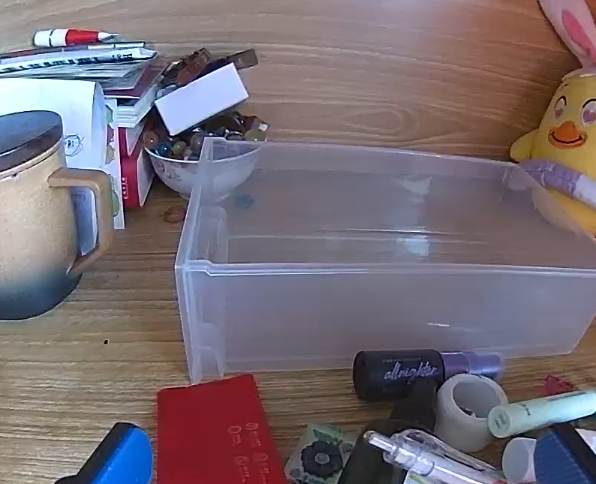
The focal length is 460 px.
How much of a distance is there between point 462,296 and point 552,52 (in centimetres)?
38.0

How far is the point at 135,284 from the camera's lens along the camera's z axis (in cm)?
30.7

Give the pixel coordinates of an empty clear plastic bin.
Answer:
[389, 254]

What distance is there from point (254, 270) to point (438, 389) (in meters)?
0.114

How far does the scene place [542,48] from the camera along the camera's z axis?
1.418 ft

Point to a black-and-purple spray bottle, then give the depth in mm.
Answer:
(419,371), 226 mm

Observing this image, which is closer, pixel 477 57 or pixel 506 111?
pixel 477 57

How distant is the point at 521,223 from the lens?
351mm

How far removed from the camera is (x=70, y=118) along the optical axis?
0.907 ft

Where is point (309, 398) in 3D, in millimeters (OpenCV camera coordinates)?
(5, 83, 235)

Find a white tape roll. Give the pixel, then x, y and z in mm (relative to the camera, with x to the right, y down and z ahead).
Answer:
(468, 412), at (87, 86, 212)

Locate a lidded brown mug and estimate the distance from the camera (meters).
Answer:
(14, 217), 0.229 meters

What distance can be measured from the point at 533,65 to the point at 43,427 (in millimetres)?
550

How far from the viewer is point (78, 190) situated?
302mm

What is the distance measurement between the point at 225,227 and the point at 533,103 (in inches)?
14.79

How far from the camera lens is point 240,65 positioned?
0.410 m

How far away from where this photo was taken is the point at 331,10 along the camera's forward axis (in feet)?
1.328

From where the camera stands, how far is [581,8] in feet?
1.221

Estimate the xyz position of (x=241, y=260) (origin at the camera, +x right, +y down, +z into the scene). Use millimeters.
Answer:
(-41, 13, 332)

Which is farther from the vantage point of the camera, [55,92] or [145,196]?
[145,196]

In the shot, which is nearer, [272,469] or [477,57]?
[272,469]
